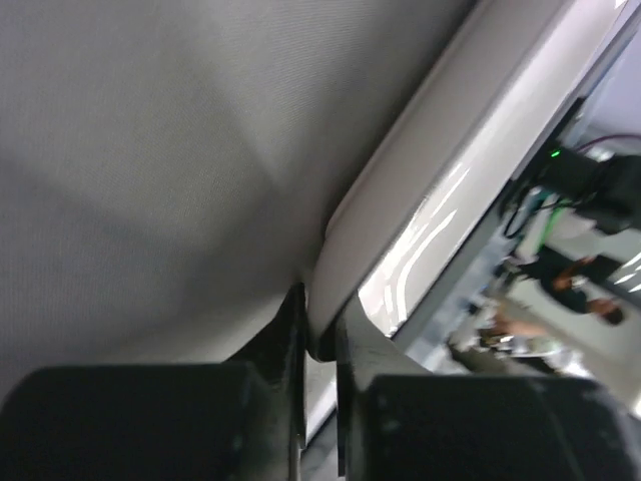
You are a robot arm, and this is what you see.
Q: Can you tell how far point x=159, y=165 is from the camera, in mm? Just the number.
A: 79
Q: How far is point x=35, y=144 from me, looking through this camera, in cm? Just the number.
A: 6.1
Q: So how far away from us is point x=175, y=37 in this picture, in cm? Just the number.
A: 6.7
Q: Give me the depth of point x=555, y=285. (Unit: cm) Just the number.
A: 330.1
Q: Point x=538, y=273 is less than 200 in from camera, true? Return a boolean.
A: true
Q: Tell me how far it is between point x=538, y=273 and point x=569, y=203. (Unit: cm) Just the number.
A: 341.7
